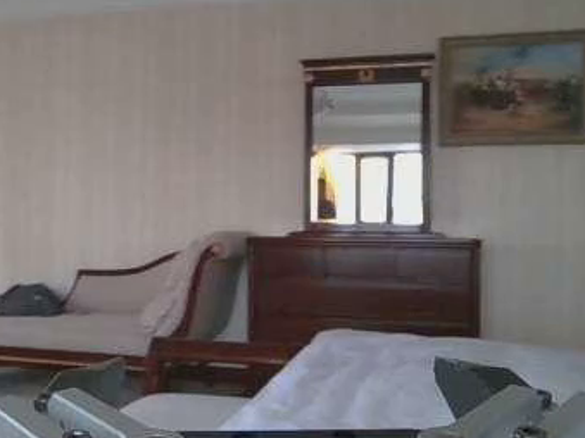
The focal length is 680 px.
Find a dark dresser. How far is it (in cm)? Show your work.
Pixel: (401, 283)
Opposite edges: (249, 287), (478, 287)
Size in pixels = 478 − 249 = 229 px
True size ≈ 113.5 cm
Depth = focal length × true size / size in pixels = 680 × 113.5 / 229 = 337.0 cm
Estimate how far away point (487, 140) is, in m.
3.701
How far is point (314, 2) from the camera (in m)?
3.945
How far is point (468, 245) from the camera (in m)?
3.283
